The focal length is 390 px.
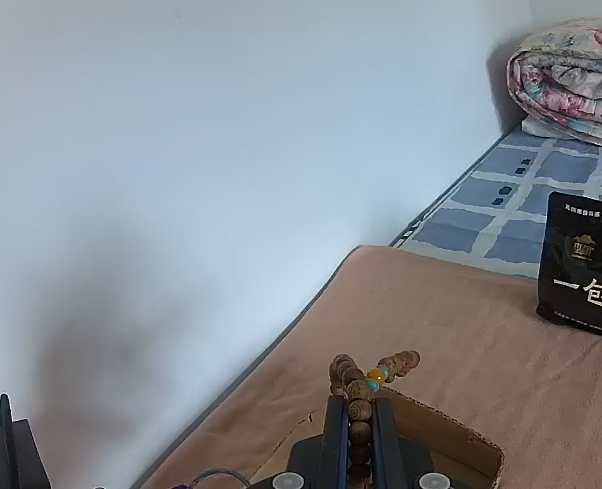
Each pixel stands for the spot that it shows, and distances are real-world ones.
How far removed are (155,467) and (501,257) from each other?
0.578 metres

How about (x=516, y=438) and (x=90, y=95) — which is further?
(x=90, y=95)

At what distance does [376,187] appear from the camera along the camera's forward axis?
2.086 feet

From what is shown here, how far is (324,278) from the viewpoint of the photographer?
58.9cm

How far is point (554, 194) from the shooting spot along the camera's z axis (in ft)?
1.131

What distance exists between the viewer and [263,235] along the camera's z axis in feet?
1.655

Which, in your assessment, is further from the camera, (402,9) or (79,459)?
(402,9)

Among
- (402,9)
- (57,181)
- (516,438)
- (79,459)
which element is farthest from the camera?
(402,9)

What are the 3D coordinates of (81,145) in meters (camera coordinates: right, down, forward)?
(-0.219, -0.105, 0.335)

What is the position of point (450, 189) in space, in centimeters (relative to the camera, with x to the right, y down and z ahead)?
(30.9, -12.2, 77.1)

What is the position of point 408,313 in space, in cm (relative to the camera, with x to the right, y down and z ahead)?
(13.9, 8.7, 48.3)

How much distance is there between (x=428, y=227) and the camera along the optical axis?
0.672m

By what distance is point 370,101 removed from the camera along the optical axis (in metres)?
0.592

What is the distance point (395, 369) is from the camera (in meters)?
0.142

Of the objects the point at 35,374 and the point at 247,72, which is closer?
the point at 35,374

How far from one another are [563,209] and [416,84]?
0.420 meters

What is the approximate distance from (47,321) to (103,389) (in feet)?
0.343

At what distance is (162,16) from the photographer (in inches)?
13.96

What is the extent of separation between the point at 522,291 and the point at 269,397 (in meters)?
0.349

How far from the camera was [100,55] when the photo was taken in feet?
1.061

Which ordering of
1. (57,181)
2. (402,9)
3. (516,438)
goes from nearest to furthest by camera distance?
(516,438) → (57,181) → (402,9)

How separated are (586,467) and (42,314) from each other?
545mm

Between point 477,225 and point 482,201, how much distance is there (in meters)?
0.094
